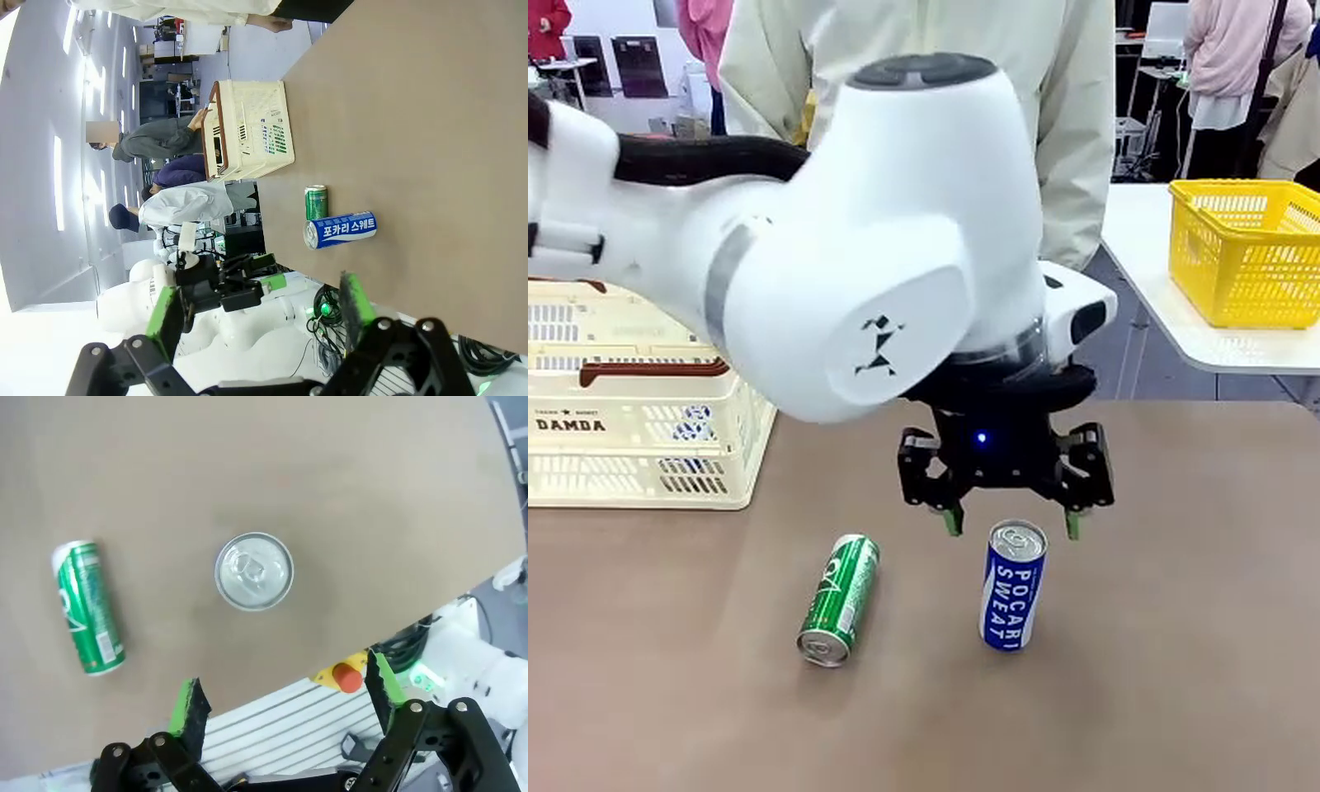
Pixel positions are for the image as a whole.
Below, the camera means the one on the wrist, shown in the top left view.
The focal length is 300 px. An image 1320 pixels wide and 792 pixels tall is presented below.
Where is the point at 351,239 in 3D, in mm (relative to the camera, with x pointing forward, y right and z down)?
(514, 153, 61)

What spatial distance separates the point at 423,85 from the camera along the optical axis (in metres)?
0.368

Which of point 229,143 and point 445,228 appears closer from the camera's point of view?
point 445,228

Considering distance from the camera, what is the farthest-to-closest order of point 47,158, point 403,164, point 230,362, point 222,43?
point 222,43
point 47,158
point 230,362
point 403,164

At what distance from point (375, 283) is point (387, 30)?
46.1 centimetres

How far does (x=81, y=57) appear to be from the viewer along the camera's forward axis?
3.422 metres

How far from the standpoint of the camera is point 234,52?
4249 millimetres

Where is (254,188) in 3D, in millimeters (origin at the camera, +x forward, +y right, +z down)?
(2175, -73, -116)

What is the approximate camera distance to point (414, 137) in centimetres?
40.7

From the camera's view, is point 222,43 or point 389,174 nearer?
point 389,174

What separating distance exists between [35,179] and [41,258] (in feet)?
2.432

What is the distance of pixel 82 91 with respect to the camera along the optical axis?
3.628m

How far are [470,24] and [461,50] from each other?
4.0 centimetres

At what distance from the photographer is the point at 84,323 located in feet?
5.270

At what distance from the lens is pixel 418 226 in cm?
42.2

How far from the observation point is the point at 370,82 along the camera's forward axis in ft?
1.589

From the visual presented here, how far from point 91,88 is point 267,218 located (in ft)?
14.024
